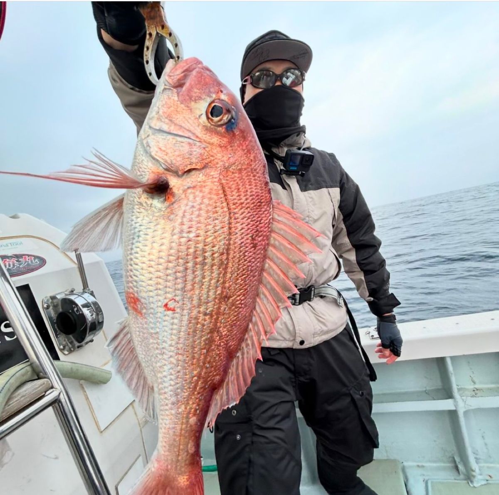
How far back from the lens is the sunglasses at (272, 77) (mm)? A rough figure will do. 1094
Tell me how far into the scene the black fishing glove at (389, 334) sits, measured from the camera. (Unit: mm) A rough figure will do. 1179
Could you check if the black cap at (275, 52) is closer to the camera than 3000 millimetres? True or false? true
What distance separates the black face mask at (276, 113) from the camera (mm)? A rough figure will do. 1089
Not the pixel distance, the real one: how far is the black face mask at (276, 113) from the black fishing glove at (389, 334) (mm)? A rough figure will do. 620
